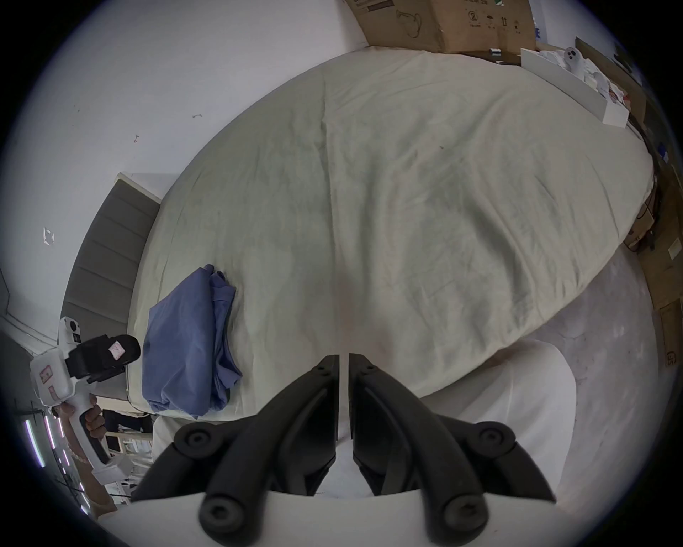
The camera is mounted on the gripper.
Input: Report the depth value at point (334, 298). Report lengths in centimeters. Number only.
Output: 16.7
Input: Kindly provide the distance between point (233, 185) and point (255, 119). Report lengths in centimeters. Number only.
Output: 37.2
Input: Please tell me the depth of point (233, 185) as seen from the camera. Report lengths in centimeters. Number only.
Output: 33.5
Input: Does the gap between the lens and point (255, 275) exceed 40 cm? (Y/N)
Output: N.
